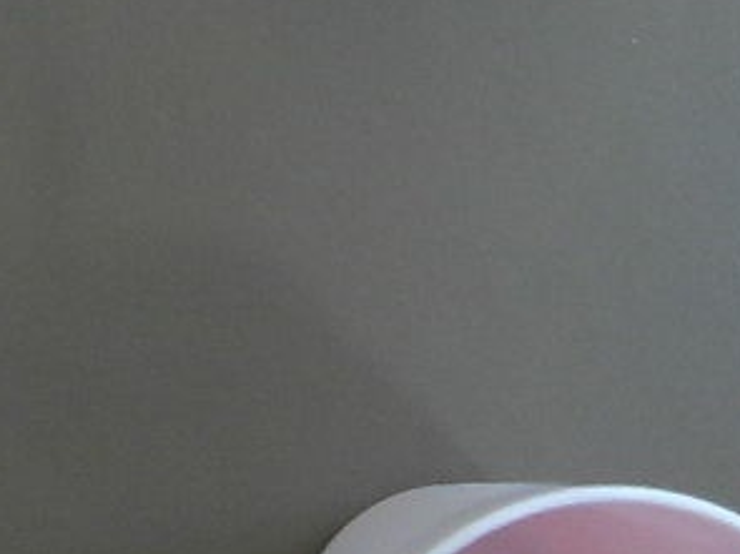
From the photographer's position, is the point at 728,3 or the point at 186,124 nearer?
the point at 186,124

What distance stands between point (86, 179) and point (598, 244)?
0.10 meters

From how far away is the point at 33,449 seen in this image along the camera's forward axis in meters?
0.21

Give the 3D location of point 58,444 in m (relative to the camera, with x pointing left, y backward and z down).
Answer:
(0.057, -0.212, 0.031)

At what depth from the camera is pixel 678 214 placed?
9.35 inches

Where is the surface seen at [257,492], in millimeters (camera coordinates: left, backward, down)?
(21, -219, 40)

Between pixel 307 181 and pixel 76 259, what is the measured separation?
4.6 centimetres

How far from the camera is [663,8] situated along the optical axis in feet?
0.79

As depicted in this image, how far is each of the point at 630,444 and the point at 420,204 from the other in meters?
0.06

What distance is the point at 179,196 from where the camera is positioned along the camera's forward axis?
0.717ft

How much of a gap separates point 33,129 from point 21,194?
13mm

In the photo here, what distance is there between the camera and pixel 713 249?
0.783 ft

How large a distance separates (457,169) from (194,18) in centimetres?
5.9

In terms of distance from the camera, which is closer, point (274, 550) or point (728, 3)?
point (274, 550)

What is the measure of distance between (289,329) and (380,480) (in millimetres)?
33

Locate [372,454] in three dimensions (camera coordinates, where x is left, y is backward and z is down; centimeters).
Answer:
(0.0, -22.3, 3.4)

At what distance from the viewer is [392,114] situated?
0.746 ft

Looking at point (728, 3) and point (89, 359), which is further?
point (728, 3)

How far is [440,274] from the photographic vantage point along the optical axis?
0.747ft

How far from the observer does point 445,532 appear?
167mm

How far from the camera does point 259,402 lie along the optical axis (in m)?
0.22
